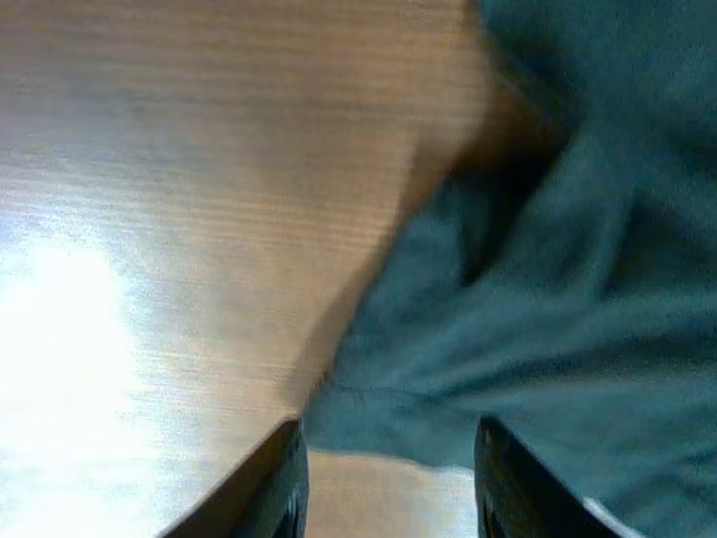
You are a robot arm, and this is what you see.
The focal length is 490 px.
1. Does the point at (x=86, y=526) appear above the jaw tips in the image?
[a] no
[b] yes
[a] no
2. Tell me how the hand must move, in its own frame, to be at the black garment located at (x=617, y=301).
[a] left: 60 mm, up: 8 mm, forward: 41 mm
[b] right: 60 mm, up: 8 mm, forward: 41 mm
[b] right: 60 mm, up: 8 mm, forward: 41 mm
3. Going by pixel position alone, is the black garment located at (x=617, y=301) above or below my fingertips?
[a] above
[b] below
[a] above
